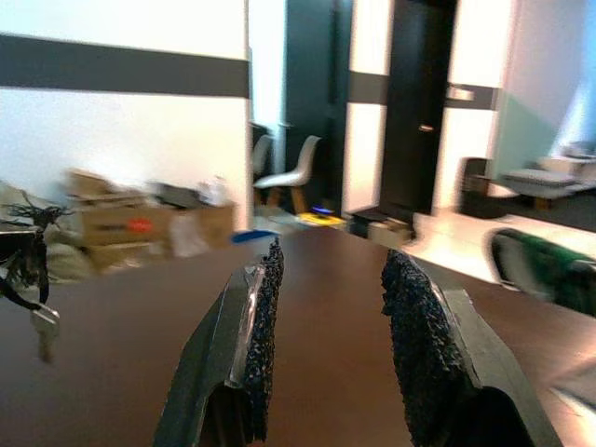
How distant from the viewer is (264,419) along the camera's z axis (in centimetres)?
7.4

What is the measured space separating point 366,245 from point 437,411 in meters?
0.763

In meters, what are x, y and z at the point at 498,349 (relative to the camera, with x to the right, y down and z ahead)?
(0.039, 0.025, 0.074)

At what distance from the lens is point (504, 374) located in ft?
0.218

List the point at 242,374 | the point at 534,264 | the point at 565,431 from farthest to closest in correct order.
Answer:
the point at 534,264 > the point at 565,431 > the point at 242,374

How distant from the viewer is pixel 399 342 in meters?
0.093

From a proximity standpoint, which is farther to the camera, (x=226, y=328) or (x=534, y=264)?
(x=534, y=264)

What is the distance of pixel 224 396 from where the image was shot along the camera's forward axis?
6.8 cm

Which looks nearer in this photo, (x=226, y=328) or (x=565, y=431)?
(x=226, y=328)

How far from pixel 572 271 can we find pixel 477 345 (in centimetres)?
83.3

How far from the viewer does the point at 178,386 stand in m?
0.071

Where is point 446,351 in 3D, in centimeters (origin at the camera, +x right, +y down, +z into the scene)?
(3.0, 2.7, 7.6)

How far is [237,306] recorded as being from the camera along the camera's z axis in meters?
0.083

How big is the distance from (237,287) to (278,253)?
2.0 centimetres

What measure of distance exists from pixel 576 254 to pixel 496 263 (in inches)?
8.38

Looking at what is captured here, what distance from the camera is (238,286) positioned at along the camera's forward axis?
0.292ft

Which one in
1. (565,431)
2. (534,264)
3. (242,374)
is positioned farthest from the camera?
(534,264)

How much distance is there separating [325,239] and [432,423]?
776mm

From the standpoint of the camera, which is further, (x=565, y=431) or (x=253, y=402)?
(x=565, y=431)

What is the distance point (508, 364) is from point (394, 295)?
0.038 m

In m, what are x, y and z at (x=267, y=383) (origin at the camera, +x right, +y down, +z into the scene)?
(-0.006, 0.033, 0.075)

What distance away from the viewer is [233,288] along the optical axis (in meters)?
0.088

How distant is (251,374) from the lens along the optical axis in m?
0.071
